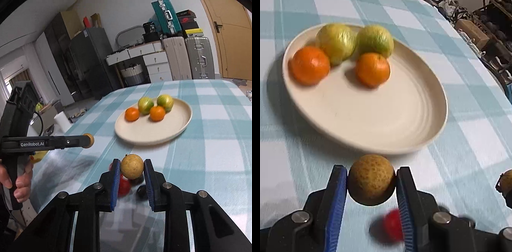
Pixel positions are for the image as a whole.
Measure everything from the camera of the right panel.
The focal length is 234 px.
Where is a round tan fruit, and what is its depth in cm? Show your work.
Pixel: (371, 184)
Edge pixels: (371, 154), (371, 206)
Size in pixels = 206 − 154 = 52 px
Physical size ≈ 2.7 cm
Distance from the camera = focal length × physical size / size in pixels = 234 × 2.7 / 52 = 12.2 cm
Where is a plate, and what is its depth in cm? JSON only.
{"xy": [408, 136], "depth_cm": 24.6}
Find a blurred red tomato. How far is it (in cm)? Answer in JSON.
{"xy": [391, 225], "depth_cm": 16.5}
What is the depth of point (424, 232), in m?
0.075
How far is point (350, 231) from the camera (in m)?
0.168
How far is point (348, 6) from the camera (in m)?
0.395
